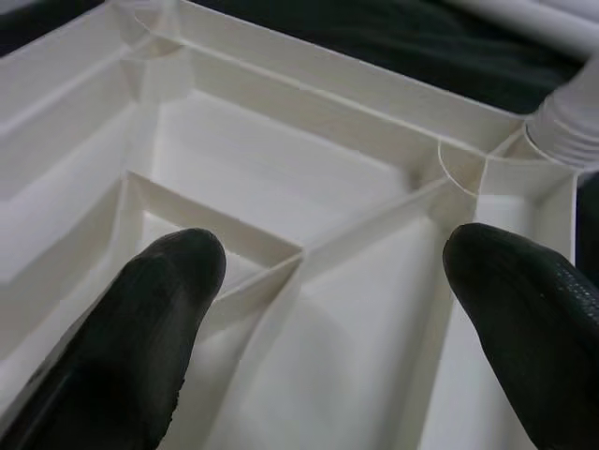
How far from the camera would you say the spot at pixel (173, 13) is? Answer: about 0.254 meters
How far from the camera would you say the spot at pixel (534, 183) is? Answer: about 0.227 meters
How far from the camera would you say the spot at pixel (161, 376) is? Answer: about 0.067 meters
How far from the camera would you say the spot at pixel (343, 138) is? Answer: about 0.257 meters
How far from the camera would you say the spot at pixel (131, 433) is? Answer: about 0.061 meters
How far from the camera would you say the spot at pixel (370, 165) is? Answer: about 0.248 meters
